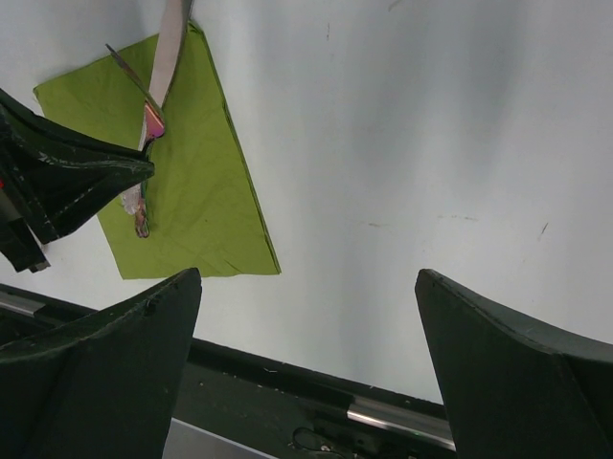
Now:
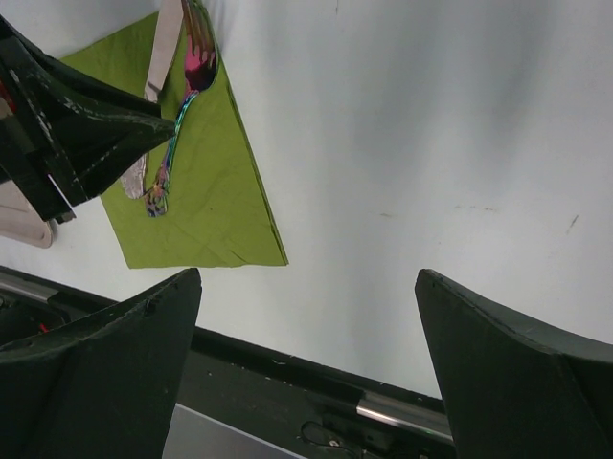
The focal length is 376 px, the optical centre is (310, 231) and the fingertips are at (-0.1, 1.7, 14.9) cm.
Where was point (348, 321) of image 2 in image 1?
[338, 328]
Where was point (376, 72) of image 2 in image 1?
[367, 92]
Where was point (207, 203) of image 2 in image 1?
[202, 215]
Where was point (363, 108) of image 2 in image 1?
[354, 125]
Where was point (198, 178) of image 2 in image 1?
[193, 191]
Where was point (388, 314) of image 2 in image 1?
[378, 320]
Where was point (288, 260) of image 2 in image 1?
[281, 269]
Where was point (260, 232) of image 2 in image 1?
[254, 242]
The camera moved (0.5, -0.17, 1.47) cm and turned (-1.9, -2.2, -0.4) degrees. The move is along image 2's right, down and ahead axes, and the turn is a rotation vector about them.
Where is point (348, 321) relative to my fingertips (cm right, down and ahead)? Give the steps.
Same point in image 1: (338, 328)
Lens distortion: small
With the camera's turn undone = (338, 328) rotated by (1.9, 2.2, 0.4) degrees = (352, 315)
Disparity in y = 315 - 321 = -6 px, too small to triangulate
Depth ~ 31.0 cm
Right of the camera = (x - centre x) * depth / focal length = (348 - 310) * 31.0 / 376 = 3.1 cm
Down from the camera = (y - centre y) * depth / focal length = (321 - 231) * 31.0 / 376 = 7.4 cm
Offset = (right, down, depth) - fingertips = (3.1, 7.4, 31.0) - (-0.1, 1.7, 14.9) = (3.2, 5.7, 16.1) cm
Between the fingers? no
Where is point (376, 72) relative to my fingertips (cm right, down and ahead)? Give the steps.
Same point in image 1: (367, 92)
Lens distortion: small
With the camera's turn undone = (367, 92) rotated by (1.9, 2.2, 0.4) degrees = (384, 77)
Disparity in x = 384 - 376 = 8 px, too small to triangulate
Depth ~ 21.0 cm
Right of the camera = (x - centre x) * depth / focal length = (376 - 310) * 21.0 / 376 = 3.7 cm
Down from the camera = (y - centre y) * depth / focal length = (72 - 231) * 21.0 / 376 = -8.9 cm
Offset = (right, down, depth) - fingertips = (3.7, -8.9, 21.0) - (-0.1, 1.7, 14.9) = (3.8, -10.6, 6.1) cm
Between the fingers? no
